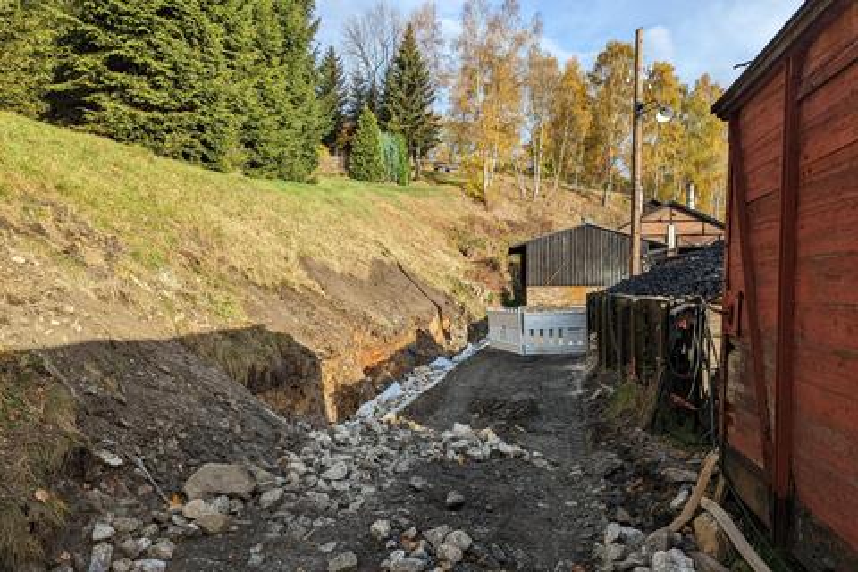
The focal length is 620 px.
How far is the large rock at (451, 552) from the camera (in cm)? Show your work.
Endpoints: (436, 553), (463, 554)
Physical size ~ 22.7 cm
Size in pixels = sqrt((463 - 436)**2 + (554 - 553)**2) = 27 px
Depth = focal length * physical size / size in pixels = 620 * 22.7 / 27 = 521.3 cm
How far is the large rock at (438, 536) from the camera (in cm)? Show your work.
Endpoints: (427, 541), (449, 526)
Physical size ~ 23.9 cm
Size in pixels = sqrt((449 - 427)**2 + (541 - 526)**2) = 27 px
Depth = focal length * physical size / size in pixels = 620 * 23.9 / 27 = 548.8 cm
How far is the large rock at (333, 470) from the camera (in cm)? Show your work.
Endpoints: (321, 474), (347, 474)
Physical size ~ 30.7 cm
Size in pixels = 347 - 321 = 26 px
Depth = focal length * physical size / size in pixels = 620 * 30.7 / 26 = 732.1 cm
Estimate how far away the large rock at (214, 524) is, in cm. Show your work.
Endpoints: (196, 523), (229, 517)
Physical size ~ 31.1 cm
Size in pixels = sqrt((229 - 196)**2 + (523 - 517)**2) = 34 px
Depth = focal length * physical size / size in pixels = 620 * 31.1 / 34 = 567.1 cm
